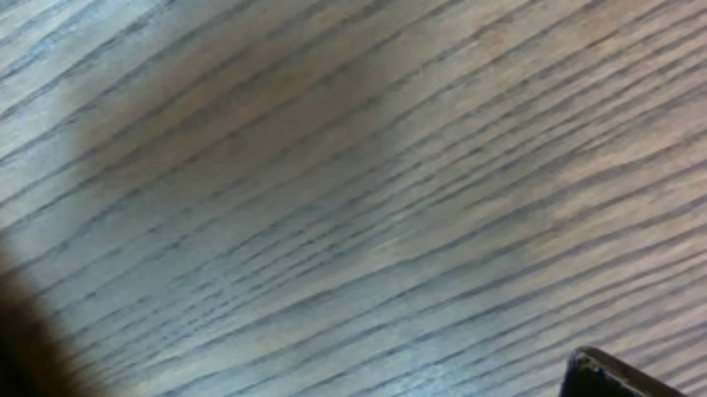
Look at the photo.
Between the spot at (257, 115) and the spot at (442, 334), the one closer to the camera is the spot at (257, 115).
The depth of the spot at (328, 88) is 7.7 inches.
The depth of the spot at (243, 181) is 7.9 inches.
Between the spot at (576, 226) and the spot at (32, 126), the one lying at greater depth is the spot at (576, 226).
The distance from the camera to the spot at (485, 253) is 8.7 inches.
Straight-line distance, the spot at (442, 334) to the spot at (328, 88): 3.4 inches.
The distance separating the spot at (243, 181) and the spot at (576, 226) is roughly 4.0 inches.
